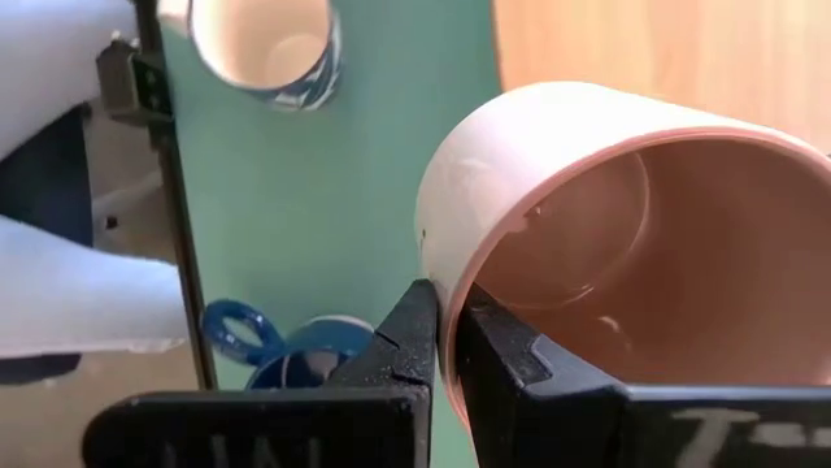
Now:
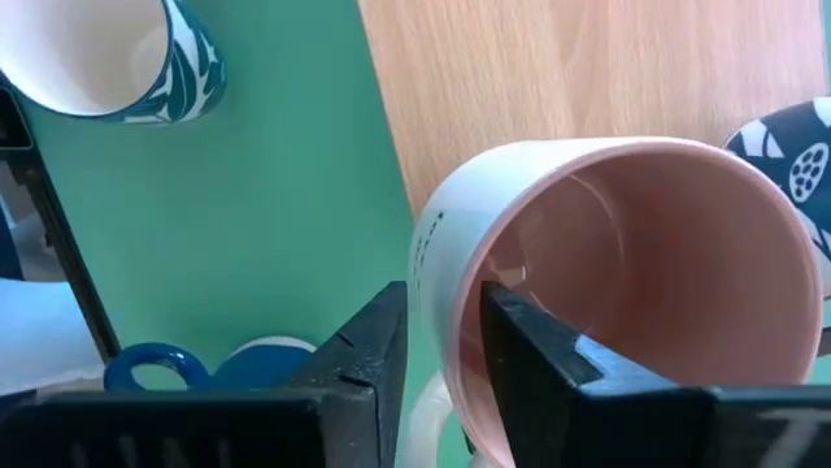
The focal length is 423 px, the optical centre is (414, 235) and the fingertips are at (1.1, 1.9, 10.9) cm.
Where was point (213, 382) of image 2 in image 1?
[286, 346]
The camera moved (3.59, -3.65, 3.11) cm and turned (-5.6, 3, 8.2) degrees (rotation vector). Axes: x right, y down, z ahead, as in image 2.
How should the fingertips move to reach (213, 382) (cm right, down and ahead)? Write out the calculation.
In image 1: (286, 346)
Lens distortion: small
Corrected for the turn = (286, 346) rotated by (5.6, -3, -8.2) degrees = (279, 323)
Parallax in x = 279 − 213 = 66 px
Pixels from centre = 279 − 414 = -135 px
Depth = (focal length × move right − pixels from centre × move ahead) ÷ parallax = (423 × 3.59 − (-135) × 3.11) ÷ 66 = (1518.57 − (-419.85)) ÷ 66 = 1938.42 ÷ 66 = 29.4 cm
Right of the camera ≈ -14.1 cm
Down from the camera ≈ 10.4 cm
From the fingertips = (right, down, depth) − fingertips = (-14.1, 10.4, 29.4) − (1.1, 1.9, 10.9) = (-15.2, 8.5, 18.5) cm
Between the fingers? no
